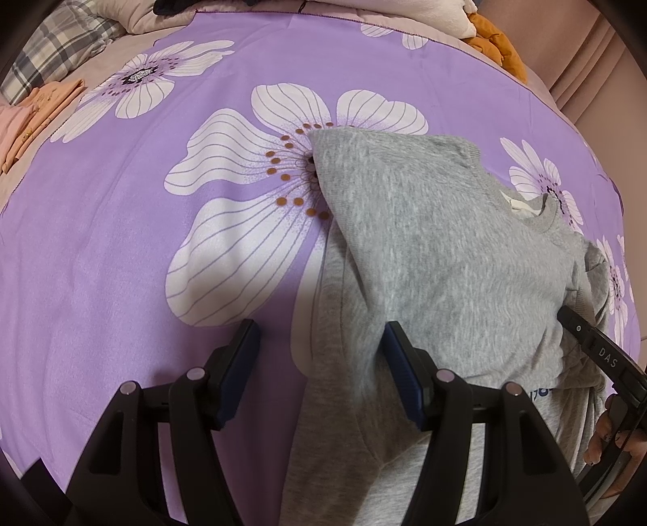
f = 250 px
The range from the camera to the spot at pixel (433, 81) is 26.6 cm.
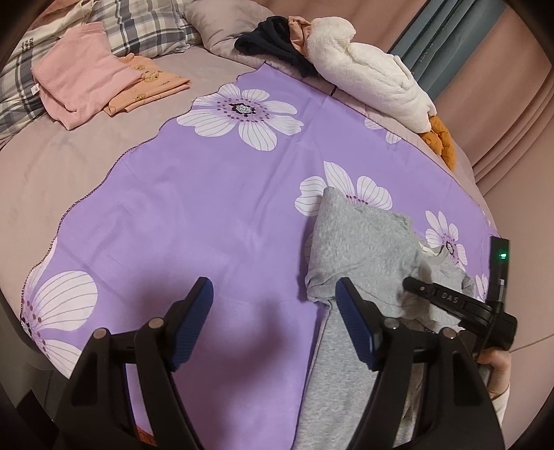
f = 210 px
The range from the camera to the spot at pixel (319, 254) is 21.0 cm.
